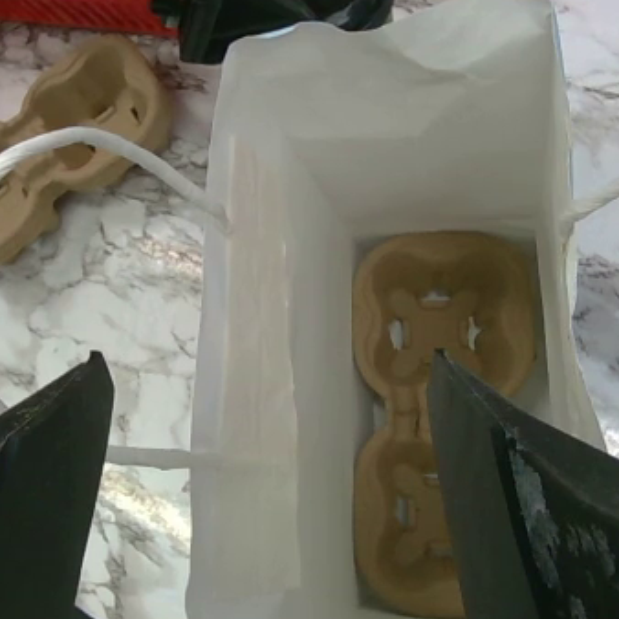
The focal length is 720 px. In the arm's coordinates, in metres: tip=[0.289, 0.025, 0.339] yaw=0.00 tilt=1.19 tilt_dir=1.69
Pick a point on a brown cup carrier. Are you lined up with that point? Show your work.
Brown cup carrier: pixel (436, 288)
Going straight down, the gripper lands at: (439, 462)
Error right in the image ≈ 0.007 m
Error up in the image ≈ 0.108 m
Image right, in the arm's axes = (cos(yaw), sin(yaw)) = (cos(0.00), sin(0.00)) = (1.000, 0.000)
Image up, in the arm's axes = (-sin(yaw), cos(yaw)) = (0.000, 1.000)
Move = error right × image right + error up × image up = 0.007 × (1.000, 0.000) + 0.108 × (0.000, 1.000) = (0.007, 0.108) m
New position = tip + move = (0.289, 0.025) + (0.007, 0.108) = (0.296, 0.133) m
Length of the move = √(0.007² + 0.108²) = 0.108 m
Lined up (within 0.02 m)? 0.108 ≥ 0.02, so no
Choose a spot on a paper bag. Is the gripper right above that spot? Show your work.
Paper bag: pixel (425, 123)
Going straight down, the gripper lands at: (439, 462)
Error right in the image ≈ 0.024 m
Error up in the image ≈ 0.118 m
Image right, in the arm's axes = (cos(yaw), sin(yaw)) = (cos(0.00), sin(0.00)) = (1.000, 0.000)
Image up, in the arm's axes = (-sin(yaw), cos(yaw)) = (0.000, 1.000)
Move = error right × image right + error up × image up = 0.024 × (1.000, 0.000) + 0.118 × (0.000, 1.000) = (0.024, 0.118) m
New position = tip + move = (0.289, 0.025) + (0.024, 0.118) = (0.313, 0.143) m
Length of the move = √(0.024² + 0.118²) = 0.120 m
Lined up (within 0.02 m)? 0.120 ≥ 0.02, so no
